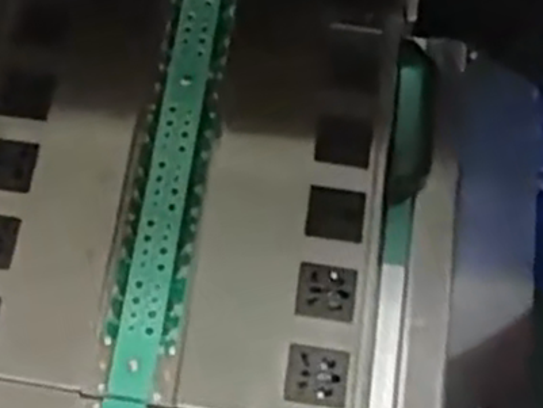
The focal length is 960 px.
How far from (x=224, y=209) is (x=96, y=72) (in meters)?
0.150

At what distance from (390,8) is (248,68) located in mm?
129

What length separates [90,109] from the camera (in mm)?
736

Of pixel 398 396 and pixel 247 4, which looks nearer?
pixel 398 396

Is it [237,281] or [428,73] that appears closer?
[237,281]

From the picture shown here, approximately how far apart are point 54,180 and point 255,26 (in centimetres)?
21.7

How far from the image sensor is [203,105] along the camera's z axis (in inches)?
28.93

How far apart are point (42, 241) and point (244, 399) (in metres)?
0.186

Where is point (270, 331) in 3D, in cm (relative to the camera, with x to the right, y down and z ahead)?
(-0.1, 9.0, 68.8)

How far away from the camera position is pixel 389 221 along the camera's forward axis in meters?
0.726

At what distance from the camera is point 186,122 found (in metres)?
0.726

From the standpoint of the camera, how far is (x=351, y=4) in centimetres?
79.7

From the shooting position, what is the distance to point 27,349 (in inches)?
26.57

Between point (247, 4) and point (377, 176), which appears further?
point (247, 4)

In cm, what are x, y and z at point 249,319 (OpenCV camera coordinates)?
(-1.6, 8.2, 68.9)

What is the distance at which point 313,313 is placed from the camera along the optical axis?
0.691m

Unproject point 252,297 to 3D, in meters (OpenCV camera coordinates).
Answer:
(-0.014, 0.067, 0.692)

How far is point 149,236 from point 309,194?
0.124 m

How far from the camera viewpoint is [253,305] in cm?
69.1

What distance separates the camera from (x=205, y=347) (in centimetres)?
68.3

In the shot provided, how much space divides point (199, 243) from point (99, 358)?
109 mm
